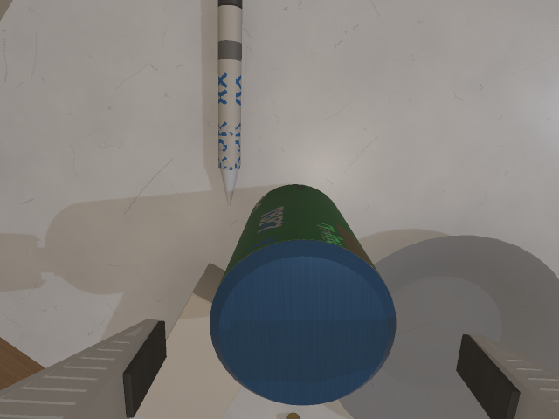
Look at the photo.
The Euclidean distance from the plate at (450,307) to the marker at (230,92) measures 0.213 meters.
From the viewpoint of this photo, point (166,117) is 0.214 meters away.
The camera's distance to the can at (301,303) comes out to 0.109 meters.
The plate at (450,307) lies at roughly 0.237 meters from the camera.
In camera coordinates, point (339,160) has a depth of 0.218 meters.
